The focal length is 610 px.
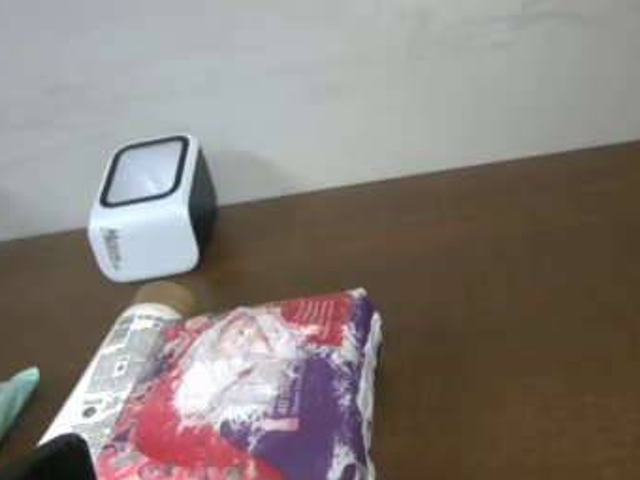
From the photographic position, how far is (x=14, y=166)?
26.79 inches

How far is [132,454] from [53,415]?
6.46 inches

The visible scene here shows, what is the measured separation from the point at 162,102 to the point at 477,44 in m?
0.31

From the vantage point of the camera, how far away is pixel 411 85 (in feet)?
1.90

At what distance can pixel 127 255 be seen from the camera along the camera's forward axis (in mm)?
544

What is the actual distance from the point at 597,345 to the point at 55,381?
1.203 feet

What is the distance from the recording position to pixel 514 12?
0.53m

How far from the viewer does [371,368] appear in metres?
0.33

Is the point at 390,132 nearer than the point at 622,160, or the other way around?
the point at 622,160

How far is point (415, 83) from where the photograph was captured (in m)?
0.58

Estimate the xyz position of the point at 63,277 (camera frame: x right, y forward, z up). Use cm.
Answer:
(-23.8, 60.5, -3.5)

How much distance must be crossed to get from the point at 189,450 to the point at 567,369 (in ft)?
0.67

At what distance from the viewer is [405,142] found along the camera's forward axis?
0.61 meters

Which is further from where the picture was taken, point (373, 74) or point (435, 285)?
point (373, 74)

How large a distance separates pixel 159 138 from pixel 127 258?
0.13 metres

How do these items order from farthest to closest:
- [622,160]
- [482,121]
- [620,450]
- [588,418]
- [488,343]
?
[482,121], [622,160], [488,343], [588,418], [620,450]

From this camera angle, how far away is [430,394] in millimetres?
344

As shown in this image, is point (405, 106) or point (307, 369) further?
point (405, 106)

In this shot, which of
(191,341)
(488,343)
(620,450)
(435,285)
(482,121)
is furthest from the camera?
(482,121)

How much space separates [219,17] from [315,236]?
8.62 inches

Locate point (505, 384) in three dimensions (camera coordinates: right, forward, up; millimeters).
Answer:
(105, 334, -82)

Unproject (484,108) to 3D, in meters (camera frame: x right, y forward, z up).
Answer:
(0.160, 0.578, 0.128)

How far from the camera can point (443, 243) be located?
490mm
